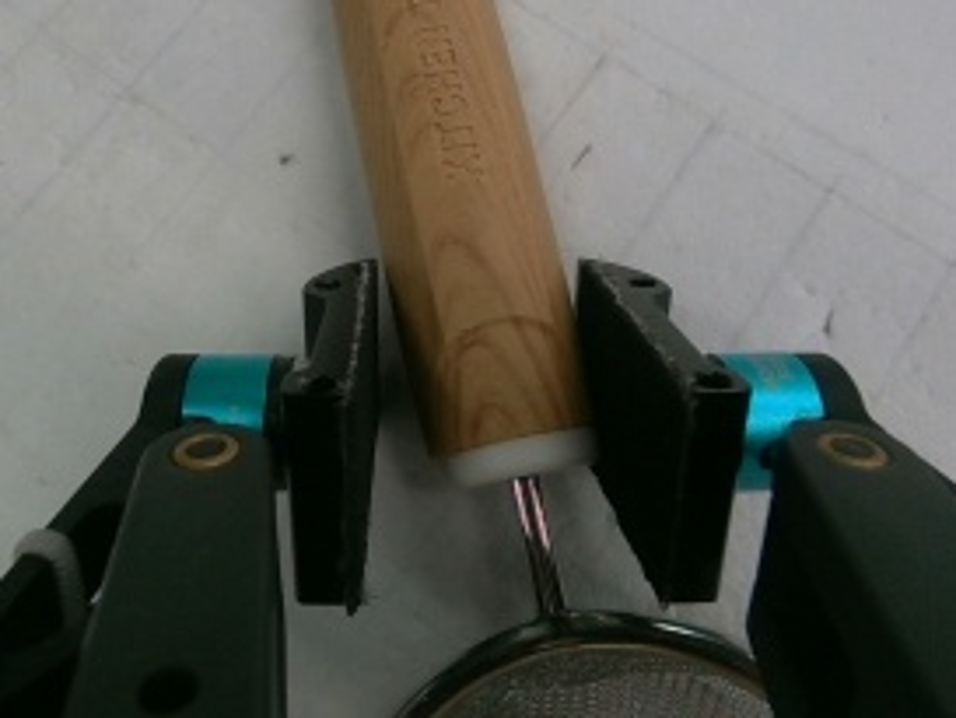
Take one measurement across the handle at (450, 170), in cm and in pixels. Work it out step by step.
Real span ≈ 2.3 cm
Opposite edges: (371, 188), (528, 153)
Span in pixels = √((528 − 371)² + (188 − 153)²) = 161 px
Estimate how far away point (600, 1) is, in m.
0.119
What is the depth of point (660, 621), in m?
0.085
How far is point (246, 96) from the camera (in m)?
0.118
